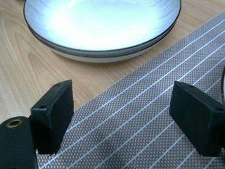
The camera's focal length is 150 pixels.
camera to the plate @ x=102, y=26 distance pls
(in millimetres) 192 mm
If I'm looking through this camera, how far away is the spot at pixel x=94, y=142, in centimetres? 12.7 cm
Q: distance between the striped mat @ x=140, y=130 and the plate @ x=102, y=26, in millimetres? 133 mm
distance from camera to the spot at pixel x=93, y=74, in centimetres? 16.5 cm
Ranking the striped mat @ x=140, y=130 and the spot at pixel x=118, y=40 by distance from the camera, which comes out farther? The spot at pixel x=118, y=40
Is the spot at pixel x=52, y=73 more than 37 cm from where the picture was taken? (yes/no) No
